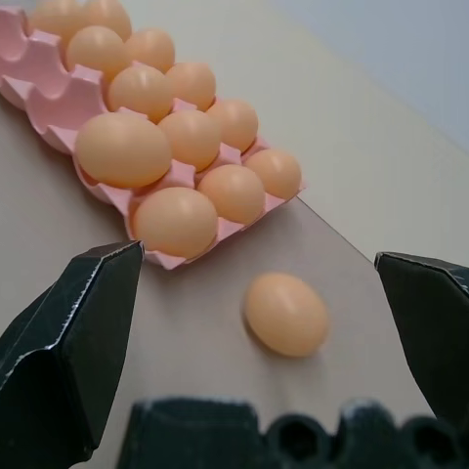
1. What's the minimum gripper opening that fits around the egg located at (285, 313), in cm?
Roughly 4.7 cm.
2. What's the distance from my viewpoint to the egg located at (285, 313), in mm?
The depth is 193 mm.
